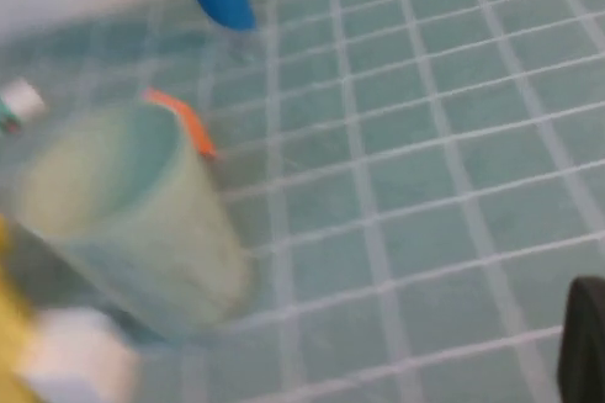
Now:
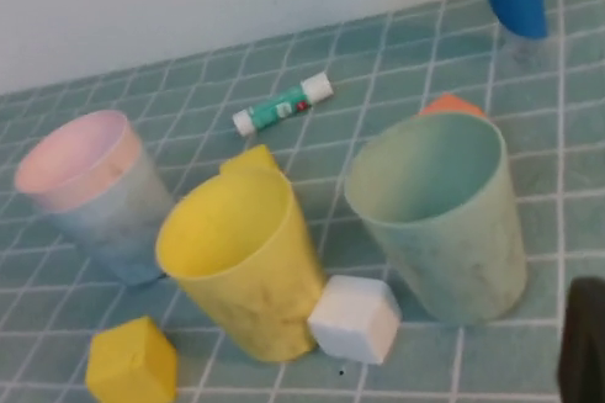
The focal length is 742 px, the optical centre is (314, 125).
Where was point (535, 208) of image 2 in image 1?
[250, 201]
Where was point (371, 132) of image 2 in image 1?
hidden
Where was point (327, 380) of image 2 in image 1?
out of view
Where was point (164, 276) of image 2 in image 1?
out of view
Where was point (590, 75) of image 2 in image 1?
[299, 64]
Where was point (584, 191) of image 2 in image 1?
[294, 177]
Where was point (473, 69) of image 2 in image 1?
[189, 68]
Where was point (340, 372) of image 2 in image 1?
out of view
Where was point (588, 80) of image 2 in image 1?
[296, 69]
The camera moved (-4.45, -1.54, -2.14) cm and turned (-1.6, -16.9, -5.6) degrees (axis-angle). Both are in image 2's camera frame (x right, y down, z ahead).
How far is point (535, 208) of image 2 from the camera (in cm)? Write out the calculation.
Same point in image 1: (250, 201)
Lens distortion: small
Without the rotation = (250, 201) rotated by (1.6, 16.9, 5.6) degrees = (465, 185)
Shift in x = 465 − 535 = -70 px
Pixels from centre = 465 − 314 = 151 px
Depth = (focal length × move right − pixels from centre × move ahead) / shift = (742 × (-4.45) − 151 × (-2.14)) / (-70) = (-3301.9 − (-323.14)) / (-70) = -2978.76 / (-70) = 42.6 cm
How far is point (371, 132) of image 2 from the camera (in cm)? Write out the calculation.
Same point in image 1: hidden, so can't triangulate
Depth by eye ≈ 53.8 cm
